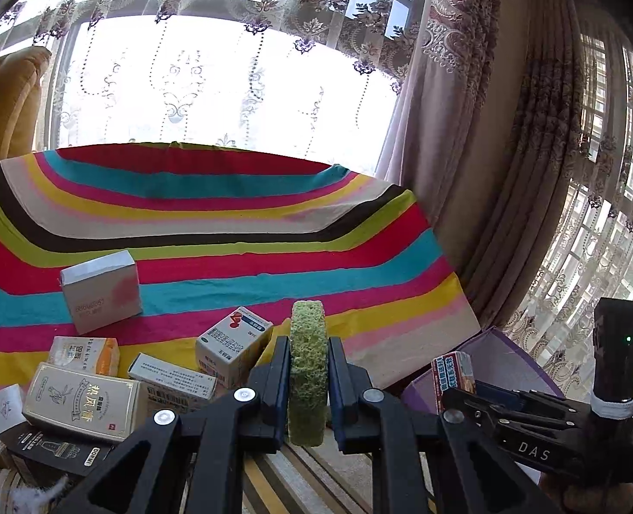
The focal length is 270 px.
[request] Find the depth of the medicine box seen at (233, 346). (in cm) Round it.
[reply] 21 cm.
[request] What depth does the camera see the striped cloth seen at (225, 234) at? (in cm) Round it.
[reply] 49 cm.
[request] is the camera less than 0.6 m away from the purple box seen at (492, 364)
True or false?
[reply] True.
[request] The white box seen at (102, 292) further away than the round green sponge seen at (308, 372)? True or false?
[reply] True.
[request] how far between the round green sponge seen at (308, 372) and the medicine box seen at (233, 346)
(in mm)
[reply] 133 mm.
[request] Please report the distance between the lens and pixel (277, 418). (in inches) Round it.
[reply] 3 in.
